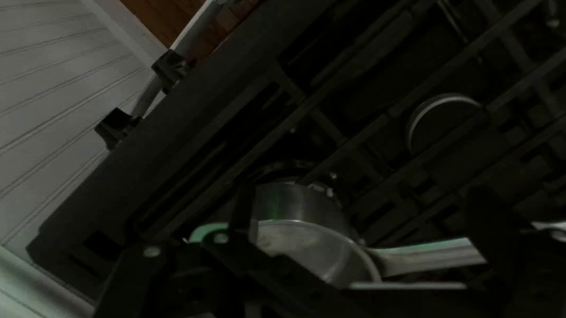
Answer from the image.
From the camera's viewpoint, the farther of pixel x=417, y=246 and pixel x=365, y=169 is pixel x=365, y=169.
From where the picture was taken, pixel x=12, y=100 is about 62.4cm away.
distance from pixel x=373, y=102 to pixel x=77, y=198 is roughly 29.8cm
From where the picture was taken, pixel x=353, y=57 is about 29.4cm away.
